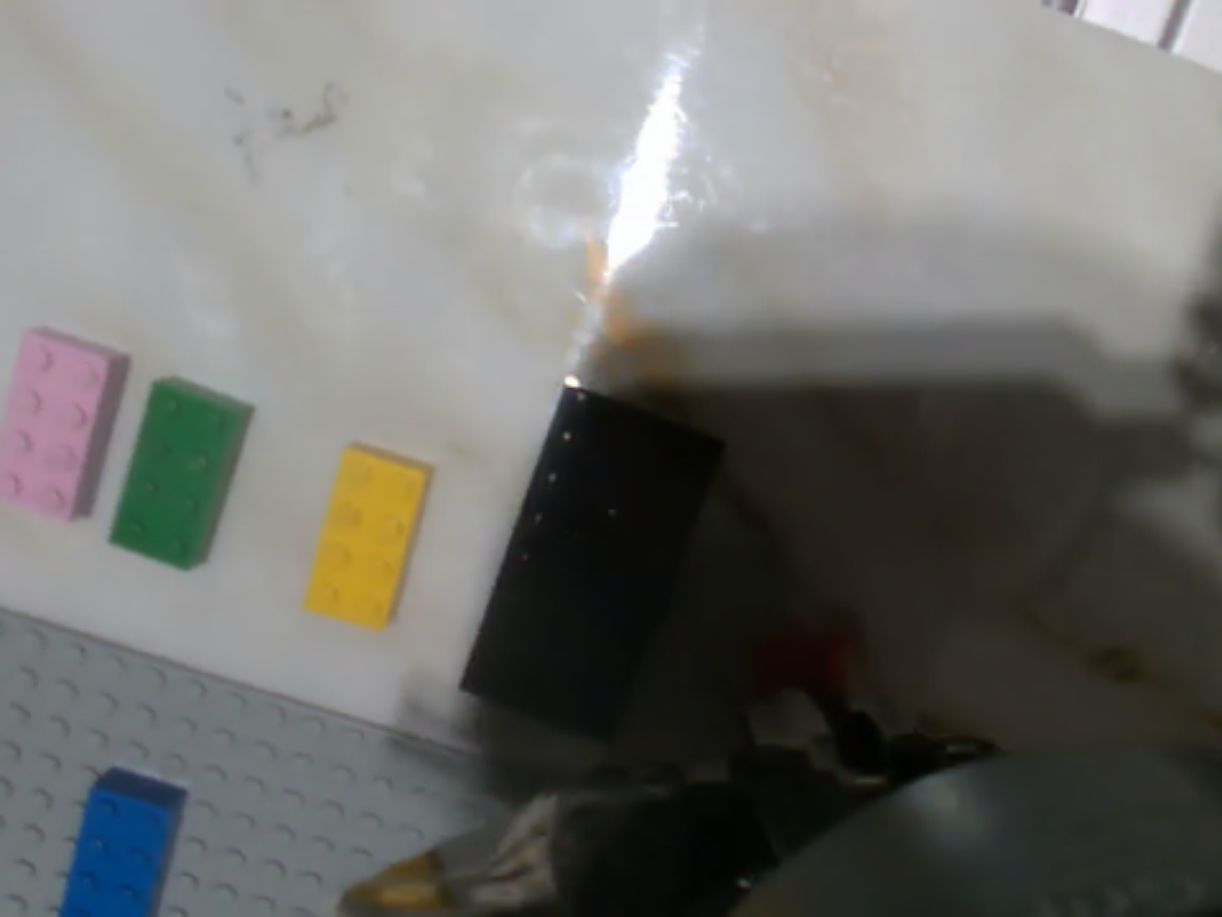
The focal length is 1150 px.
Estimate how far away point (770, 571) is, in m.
0.221
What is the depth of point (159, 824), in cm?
22.2
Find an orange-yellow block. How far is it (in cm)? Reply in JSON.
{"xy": [380, 492], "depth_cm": 21.1}
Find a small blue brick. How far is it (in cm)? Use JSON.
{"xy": [136, 803], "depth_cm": 22.1}
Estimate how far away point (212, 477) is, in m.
0.212
